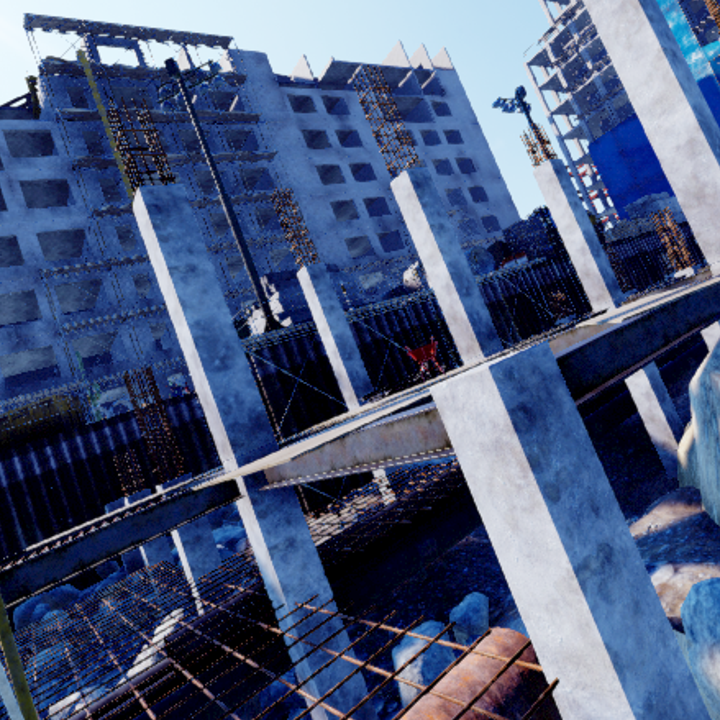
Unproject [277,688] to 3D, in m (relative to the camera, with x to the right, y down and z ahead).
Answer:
(-1.31, 5.48, 9.59)

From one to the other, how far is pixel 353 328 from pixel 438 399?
1653cm

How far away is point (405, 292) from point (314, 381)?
29.5 feet

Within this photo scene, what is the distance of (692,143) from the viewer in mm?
5943

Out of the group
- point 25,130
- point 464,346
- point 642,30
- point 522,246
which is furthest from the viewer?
point 25,130

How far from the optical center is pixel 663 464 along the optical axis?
42.1 feet

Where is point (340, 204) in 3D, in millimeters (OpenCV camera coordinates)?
(-1855, -16395, 53896)

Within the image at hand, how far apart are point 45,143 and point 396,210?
30.7 metres

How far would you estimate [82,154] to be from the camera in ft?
134

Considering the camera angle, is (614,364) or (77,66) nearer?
(614,364)

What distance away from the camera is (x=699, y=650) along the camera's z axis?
525 centimetres

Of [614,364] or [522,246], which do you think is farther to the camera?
[522,246]

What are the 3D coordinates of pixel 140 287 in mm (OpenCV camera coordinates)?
(-18046, -6272, 45630)

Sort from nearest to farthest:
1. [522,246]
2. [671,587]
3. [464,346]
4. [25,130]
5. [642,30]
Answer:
[642,30]
[671,587]
[464,346]
[522,246]
[25,130]

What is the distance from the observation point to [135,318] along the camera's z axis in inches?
1560

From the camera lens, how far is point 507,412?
3.05 m

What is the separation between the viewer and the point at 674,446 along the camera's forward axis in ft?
40.7

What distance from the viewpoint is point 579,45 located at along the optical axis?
60.1 meters

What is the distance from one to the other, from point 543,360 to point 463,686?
3.02m

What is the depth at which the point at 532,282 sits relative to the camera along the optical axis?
26021mm

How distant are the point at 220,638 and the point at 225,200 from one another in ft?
49.4

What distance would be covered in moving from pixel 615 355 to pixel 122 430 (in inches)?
880

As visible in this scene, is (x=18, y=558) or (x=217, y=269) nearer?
(x=18, y=558)
